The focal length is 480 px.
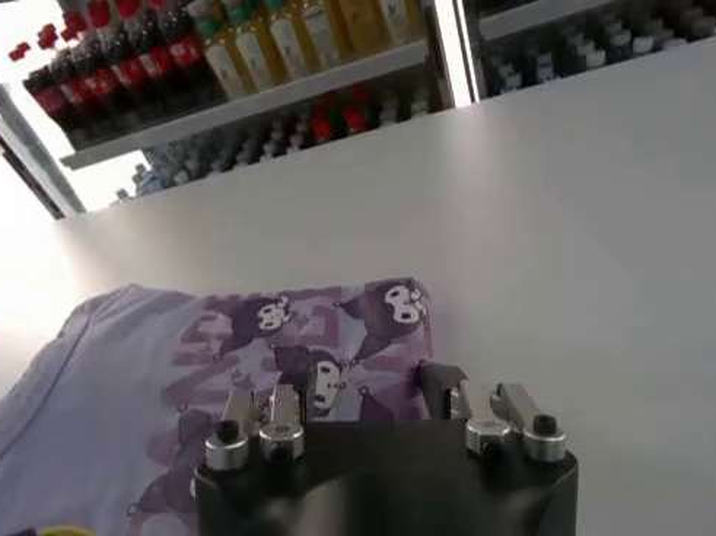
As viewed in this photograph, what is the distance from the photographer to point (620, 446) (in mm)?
188

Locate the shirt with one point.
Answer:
(165, 401)

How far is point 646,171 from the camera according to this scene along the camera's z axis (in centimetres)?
30.9

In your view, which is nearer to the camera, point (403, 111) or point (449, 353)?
point (449, 353)

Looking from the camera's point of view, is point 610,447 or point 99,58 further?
point 99,58

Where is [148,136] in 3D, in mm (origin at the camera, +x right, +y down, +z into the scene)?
(-468, -293, 1077)

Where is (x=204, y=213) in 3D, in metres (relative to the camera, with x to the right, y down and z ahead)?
(-0.149, -0.053, 0.472)

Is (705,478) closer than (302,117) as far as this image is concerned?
Yes

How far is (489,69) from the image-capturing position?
1086 mm

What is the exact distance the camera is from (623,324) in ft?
0.76

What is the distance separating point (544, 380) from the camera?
220 mm

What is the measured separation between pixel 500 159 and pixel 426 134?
3.70 inches

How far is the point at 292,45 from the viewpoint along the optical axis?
943 millimetres

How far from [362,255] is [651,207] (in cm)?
18.1

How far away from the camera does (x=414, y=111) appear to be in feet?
3.42

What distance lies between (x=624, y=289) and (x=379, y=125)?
89.1 cm

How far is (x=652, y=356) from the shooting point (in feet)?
0.70

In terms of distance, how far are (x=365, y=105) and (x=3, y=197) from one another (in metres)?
1.84
